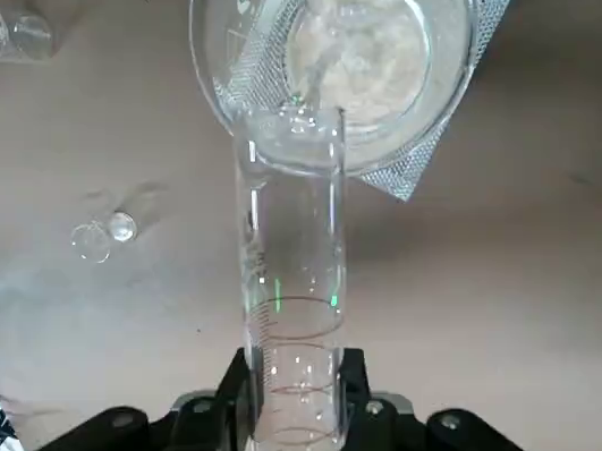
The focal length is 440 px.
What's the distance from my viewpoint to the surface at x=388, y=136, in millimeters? 179 millimeters
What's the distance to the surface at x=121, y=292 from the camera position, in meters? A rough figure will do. 0.49 meters
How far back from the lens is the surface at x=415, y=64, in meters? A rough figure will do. 0.24 meters
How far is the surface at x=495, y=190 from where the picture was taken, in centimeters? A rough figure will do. 38 centimeters
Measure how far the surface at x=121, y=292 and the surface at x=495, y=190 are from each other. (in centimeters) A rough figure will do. 40 centimeters
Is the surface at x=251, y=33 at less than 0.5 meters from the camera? yes
